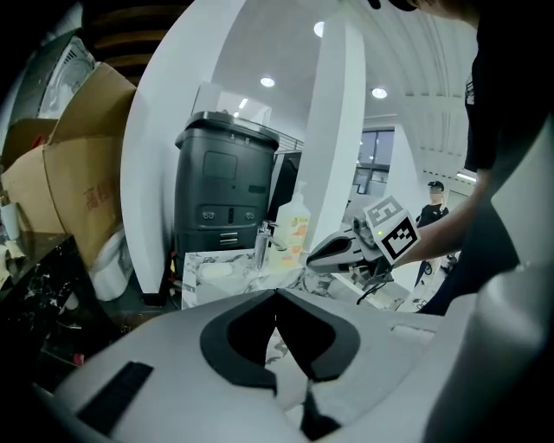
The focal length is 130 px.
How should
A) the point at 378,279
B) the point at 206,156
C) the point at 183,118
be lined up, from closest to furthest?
the point at 378,279 < the point at 206,156 < the point at 183,118

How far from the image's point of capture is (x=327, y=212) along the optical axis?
61.5cm

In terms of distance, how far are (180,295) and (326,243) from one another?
925 mm

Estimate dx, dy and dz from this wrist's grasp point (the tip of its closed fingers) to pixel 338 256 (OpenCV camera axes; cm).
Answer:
(9.9, 0.7, 9.8)

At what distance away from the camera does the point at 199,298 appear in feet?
1.013

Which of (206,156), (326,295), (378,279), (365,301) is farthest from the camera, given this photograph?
(206,156)

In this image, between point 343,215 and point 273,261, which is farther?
point 343,215

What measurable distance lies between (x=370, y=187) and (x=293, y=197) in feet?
18.858

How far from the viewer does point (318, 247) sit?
25.3cm

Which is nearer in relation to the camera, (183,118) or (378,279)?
(378,279)

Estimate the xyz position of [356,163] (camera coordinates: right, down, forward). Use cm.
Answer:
(43.4, -32.0, 61.4)

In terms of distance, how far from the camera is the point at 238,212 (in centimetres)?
70.4

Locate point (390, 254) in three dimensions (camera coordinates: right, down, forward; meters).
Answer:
(0.169, 0.049, 0.154)

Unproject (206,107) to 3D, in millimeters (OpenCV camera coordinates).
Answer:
(-828, -1351, 1140)

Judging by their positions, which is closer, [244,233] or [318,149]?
[318,149]

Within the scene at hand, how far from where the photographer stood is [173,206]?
3.338 feet

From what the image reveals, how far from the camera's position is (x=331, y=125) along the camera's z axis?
1.680 feet

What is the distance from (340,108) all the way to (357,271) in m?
0.687

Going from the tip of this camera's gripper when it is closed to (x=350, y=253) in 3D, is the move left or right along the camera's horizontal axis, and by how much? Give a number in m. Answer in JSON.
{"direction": "right", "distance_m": 0.115}

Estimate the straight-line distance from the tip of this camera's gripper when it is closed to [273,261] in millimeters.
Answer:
338

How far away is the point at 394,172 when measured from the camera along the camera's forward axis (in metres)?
3.181

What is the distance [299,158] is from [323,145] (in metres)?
0.311

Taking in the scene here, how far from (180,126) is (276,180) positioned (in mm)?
973

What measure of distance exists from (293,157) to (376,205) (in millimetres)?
851

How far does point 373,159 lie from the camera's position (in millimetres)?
4376

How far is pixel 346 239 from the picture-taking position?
0.231 metres

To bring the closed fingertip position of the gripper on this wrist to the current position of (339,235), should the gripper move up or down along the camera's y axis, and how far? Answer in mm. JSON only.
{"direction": "up", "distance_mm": 25}
